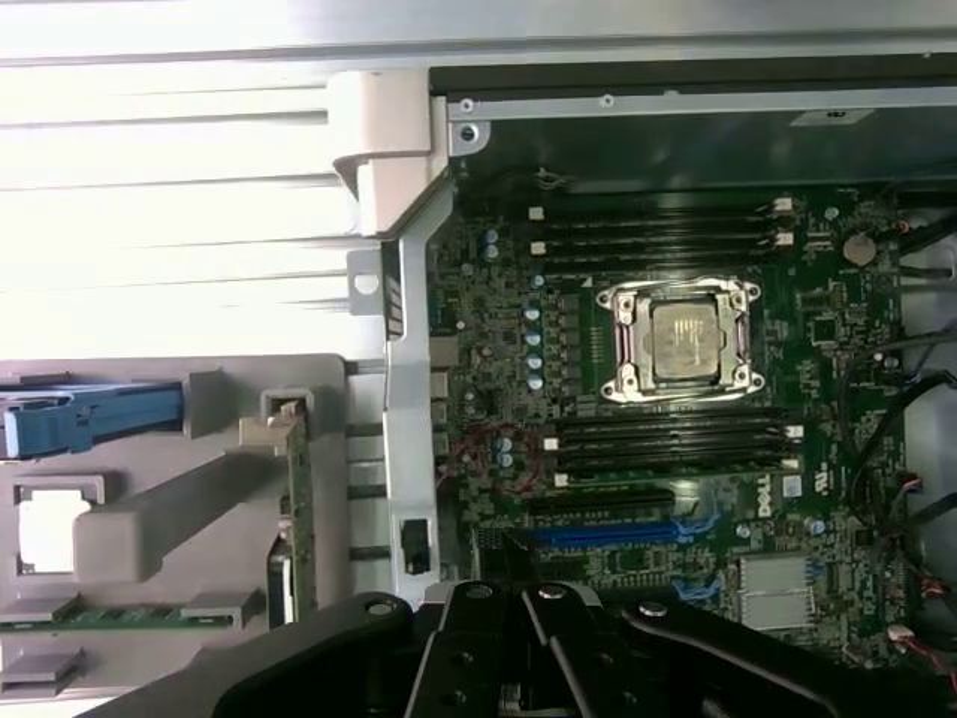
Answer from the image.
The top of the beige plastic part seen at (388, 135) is 16.8 centimetres above the table.
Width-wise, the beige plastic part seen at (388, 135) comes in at 4.0 centimetres.
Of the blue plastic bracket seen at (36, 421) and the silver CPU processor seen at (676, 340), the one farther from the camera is the silver CPU processor.
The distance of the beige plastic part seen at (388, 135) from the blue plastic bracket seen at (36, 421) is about 16.5 centimetres.
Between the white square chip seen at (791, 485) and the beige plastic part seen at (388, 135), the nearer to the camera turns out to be the beige plastic part.
